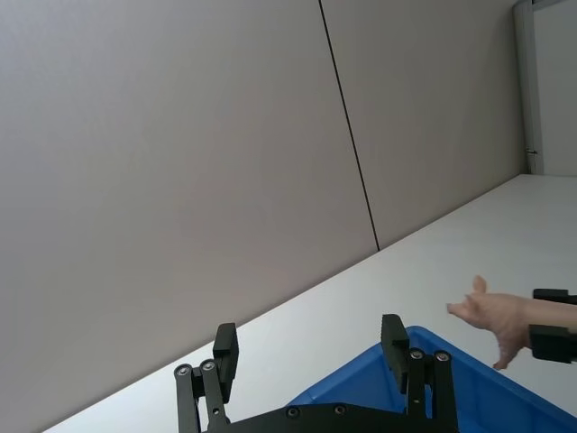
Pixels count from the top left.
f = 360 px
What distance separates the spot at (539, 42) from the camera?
about 66.2 cm
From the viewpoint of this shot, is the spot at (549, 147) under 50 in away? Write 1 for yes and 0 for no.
1
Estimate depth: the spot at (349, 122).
about 59.3 cm
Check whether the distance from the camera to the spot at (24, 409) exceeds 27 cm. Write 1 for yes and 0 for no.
1
